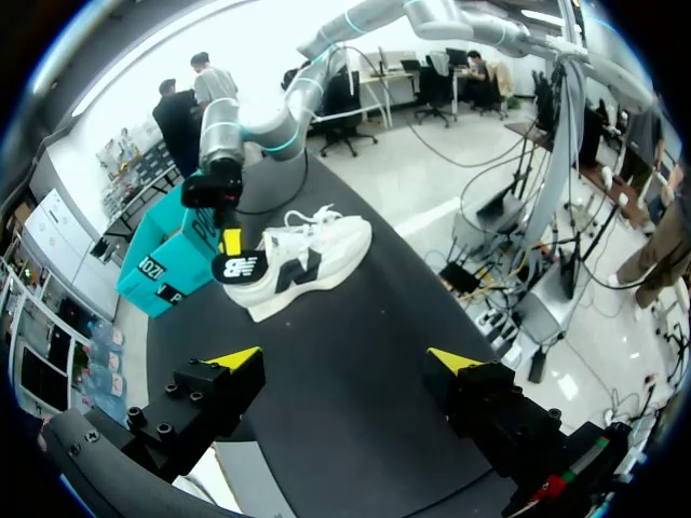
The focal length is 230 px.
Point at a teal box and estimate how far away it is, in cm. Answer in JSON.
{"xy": [174, 247], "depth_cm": 38.5}
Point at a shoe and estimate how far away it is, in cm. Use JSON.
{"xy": [313, 256], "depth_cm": 38.0}
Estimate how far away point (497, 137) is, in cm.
220.2
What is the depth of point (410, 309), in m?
0.353
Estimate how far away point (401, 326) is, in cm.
33.9
